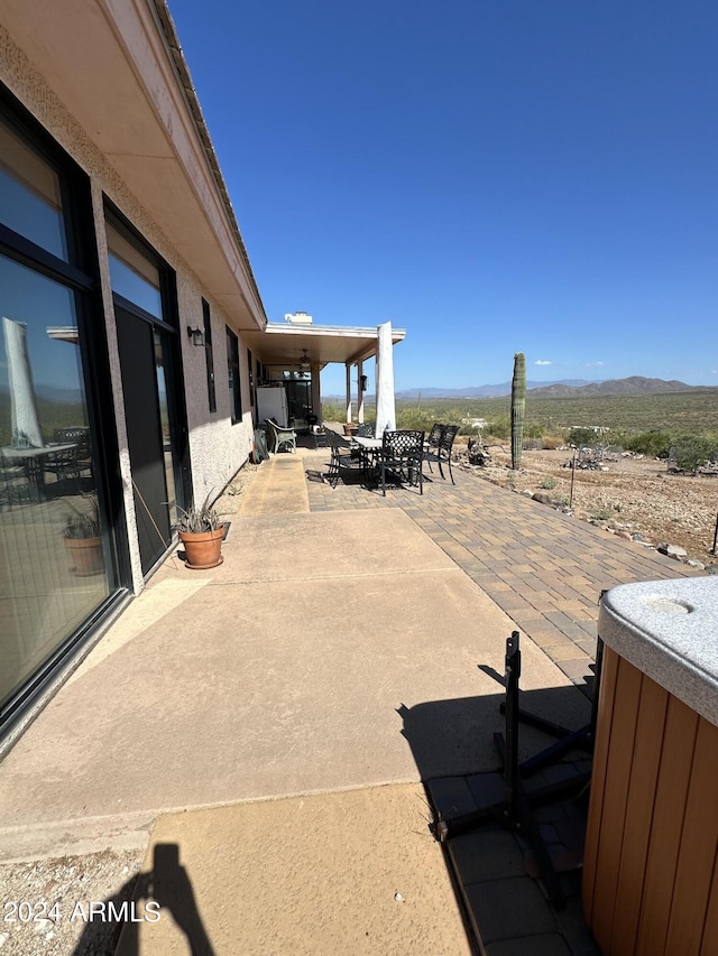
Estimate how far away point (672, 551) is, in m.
4.623
